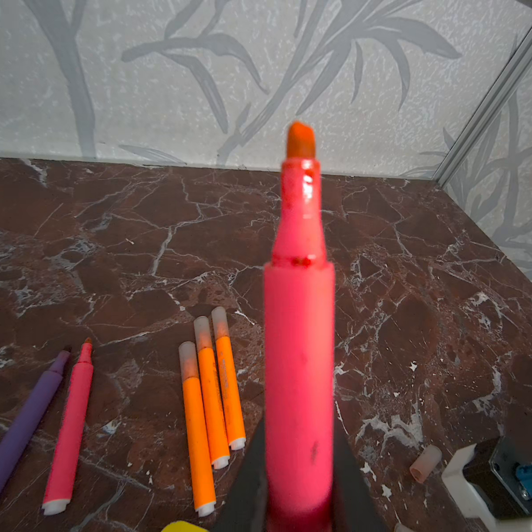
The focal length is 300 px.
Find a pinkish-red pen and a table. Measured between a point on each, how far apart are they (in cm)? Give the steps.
Pinkish-red pen: at (299, 331), depth ≈ 6.1 cm
Table: at (451, 275), depth ≈ 53.4 cm
Difference in the image plane ≈ 27.0 cm
Depth difference = 53.4 − 6.1 = 47.3 cm
Total distance = √(difference in the image plane² + depth difference²) = √(27.0² + 47.3²) = 54.5 cm
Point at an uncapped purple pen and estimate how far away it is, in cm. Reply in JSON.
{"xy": [10, 442], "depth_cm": 21.4}
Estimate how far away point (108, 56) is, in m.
0.39
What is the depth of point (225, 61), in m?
0.45
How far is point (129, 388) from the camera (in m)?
0.27
